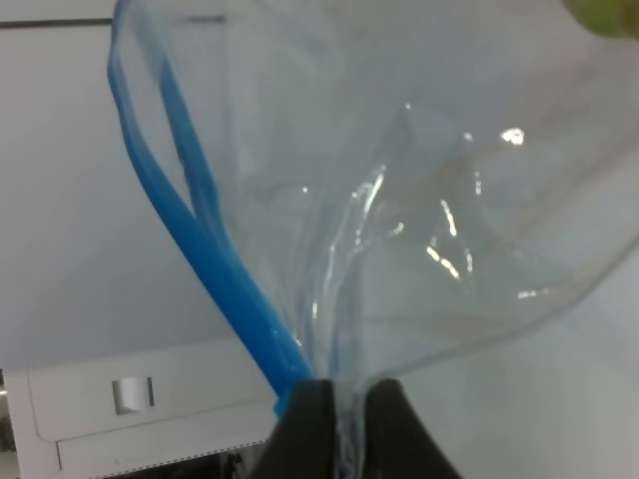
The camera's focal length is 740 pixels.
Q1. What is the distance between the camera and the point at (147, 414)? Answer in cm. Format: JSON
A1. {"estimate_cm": 156.3}

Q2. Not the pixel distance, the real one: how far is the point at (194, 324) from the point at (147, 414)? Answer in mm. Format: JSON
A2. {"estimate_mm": 665}

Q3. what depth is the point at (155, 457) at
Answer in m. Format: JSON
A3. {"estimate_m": 1.575}

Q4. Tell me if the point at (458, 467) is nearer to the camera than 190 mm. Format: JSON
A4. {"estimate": false}

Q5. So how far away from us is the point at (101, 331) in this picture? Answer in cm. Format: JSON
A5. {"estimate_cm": 93.2}

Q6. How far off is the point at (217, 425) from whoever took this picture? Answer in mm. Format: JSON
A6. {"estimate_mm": 1575}

